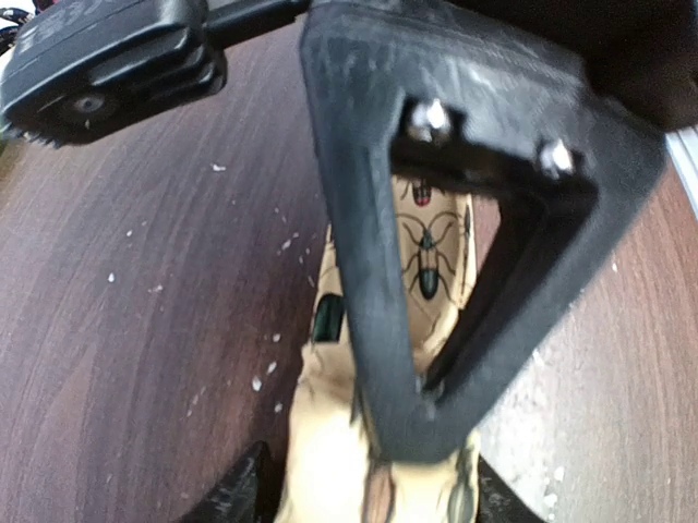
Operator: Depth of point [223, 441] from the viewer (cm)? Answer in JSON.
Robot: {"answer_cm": 9.9}
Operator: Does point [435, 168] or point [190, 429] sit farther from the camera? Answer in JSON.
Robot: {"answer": "point [190, 429]"}
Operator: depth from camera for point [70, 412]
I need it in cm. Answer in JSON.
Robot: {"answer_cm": 10.0}
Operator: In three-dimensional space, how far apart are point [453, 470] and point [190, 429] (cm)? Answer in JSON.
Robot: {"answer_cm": 7.9}
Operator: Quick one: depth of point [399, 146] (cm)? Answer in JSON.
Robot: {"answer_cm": 5.3}
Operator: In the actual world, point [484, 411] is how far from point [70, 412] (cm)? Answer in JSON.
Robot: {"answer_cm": 13.7}
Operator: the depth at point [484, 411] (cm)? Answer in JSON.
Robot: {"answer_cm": 6.4}
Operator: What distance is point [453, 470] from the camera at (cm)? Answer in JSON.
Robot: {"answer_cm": 7.4}
